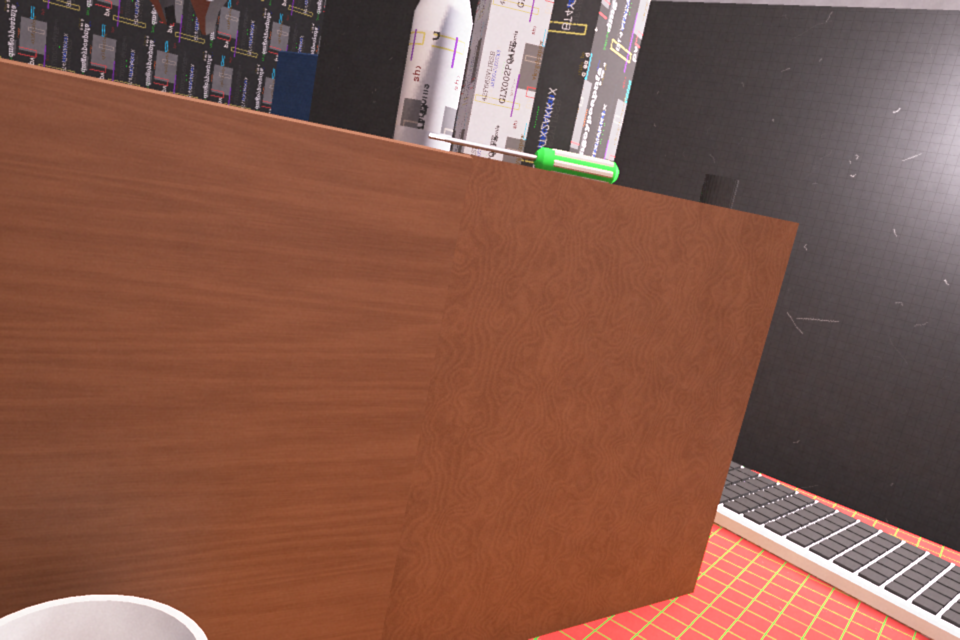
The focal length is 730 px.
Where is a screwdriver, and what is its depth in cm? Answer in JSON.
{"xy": [552, 160], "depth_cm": 44.7}
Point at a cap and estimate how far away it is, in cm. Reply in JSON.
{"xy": [718, 191], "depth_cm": 44.4}
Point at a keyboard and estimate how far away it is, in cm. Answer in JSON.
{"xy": [844, 553], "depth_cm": 57.9}
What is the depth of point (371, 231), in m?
0.283
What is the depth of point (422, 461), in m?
0.340
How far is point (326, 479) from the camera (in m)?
0.304
